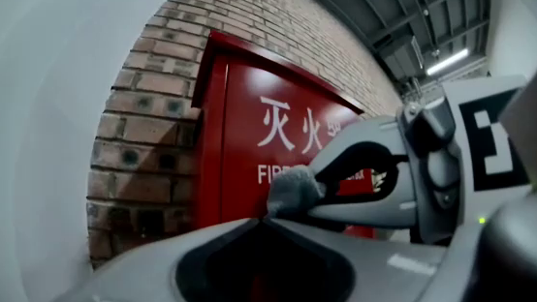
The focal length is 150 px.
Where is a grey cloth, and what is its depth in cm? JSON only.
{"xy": [296, 191], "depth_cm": 11.0}
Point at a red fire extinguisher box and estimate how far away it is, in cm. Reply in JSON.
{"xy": [269, 115], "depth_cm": 15.8}
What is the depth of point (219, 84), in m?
0.140
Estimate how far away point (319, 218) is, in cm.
11.1
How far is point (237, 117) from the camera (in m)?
0.140
